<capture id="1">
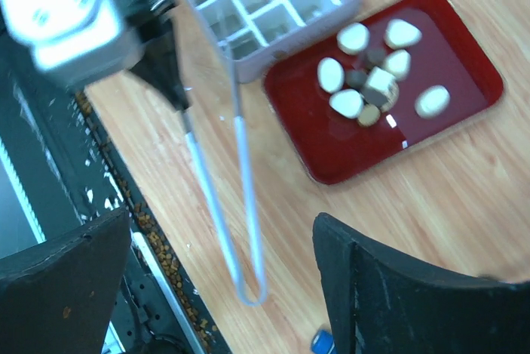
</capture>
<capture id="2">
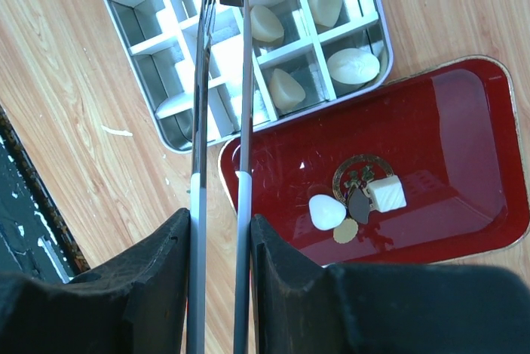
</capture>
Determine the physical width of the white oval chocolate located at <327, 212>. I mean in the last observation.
3.2cm.
